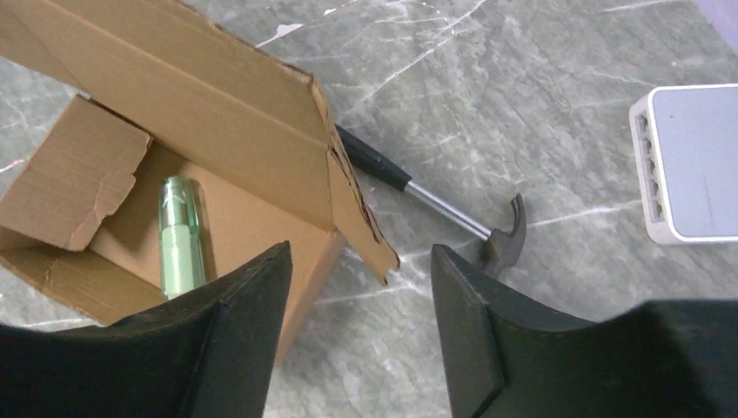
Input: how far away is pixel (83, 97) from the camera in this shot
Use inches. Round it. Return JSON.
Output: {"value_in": 9}
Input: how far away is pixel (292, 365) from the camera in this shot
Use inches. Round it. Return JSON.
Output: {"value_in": 10}
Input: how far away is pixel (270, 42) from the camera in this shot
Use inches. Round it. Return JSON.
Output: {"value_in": 12}
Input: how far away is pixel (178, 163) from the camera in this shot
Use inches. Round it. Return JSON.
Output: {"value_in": 11}
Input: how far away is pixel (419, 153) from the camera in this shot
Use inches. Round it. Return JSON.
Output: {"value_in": 11}
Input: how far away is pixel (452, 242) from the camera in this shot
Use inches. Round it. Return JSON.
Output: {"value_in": 10}
